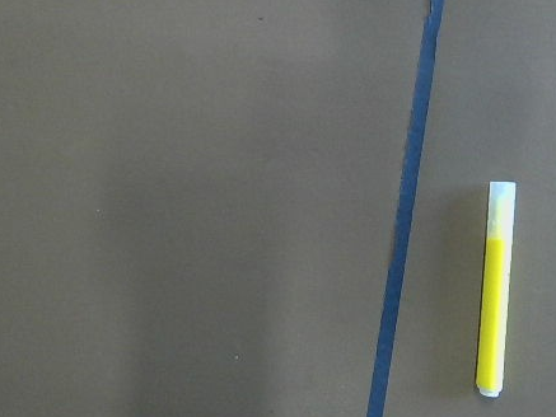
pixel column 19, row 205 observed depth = 0.398 metres
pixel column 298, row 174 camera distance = 0.377 metres
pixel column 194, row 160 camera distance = 0.384 metres
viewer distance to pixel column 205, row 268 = 0.385 metres
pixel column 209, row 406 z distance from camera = 0.386 metres
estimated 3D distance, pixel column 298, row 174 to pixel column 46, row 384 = 0.215 metres
